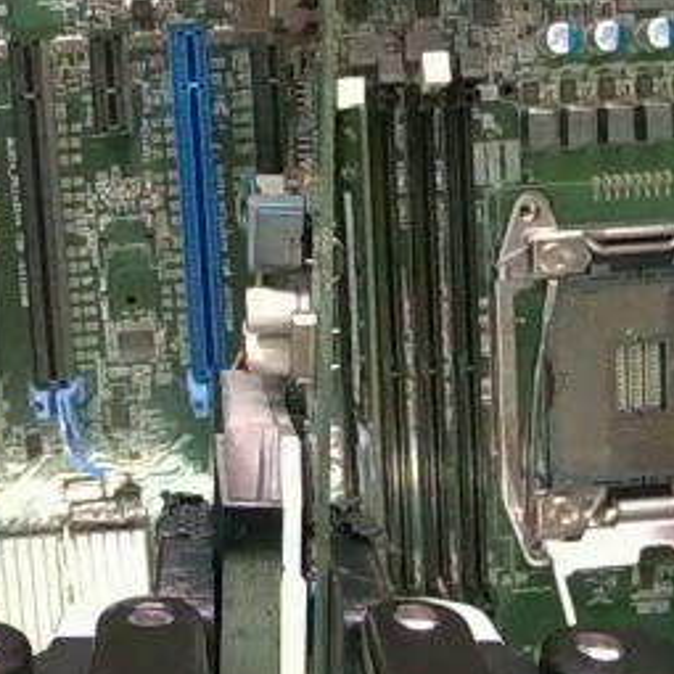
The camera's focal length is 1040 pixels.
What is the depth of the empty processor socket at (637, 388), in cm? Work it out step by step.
Physical span ≈ 8.2 cm
Edge pixels: (618, 223), (654, 523)
Apparent span = √((654 - 618)² + (523 - 223)²) = 302 px
Depth = focal length · physical span / apparent span = 1040 · 8.2 / 302 = 28.2 cm
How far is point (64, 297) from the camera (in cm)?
27.5
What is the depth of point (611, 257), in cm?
27.7
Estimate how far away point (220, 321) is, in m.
0.274
